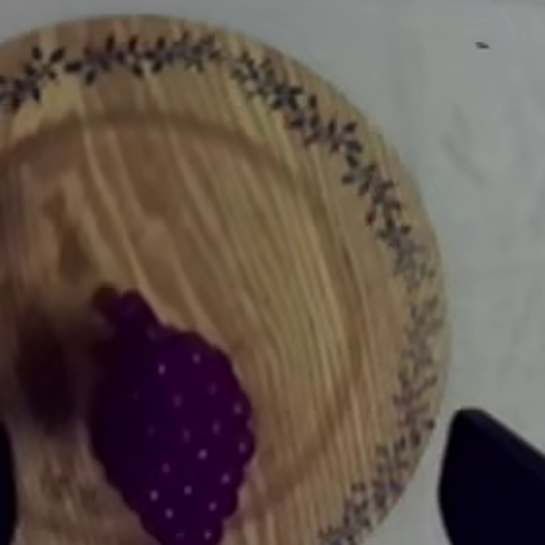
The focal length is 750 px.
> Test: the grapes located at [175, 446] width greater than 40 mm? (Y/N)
Y
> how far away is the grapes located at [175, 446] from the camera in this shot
Estimated at 36.1 cm.
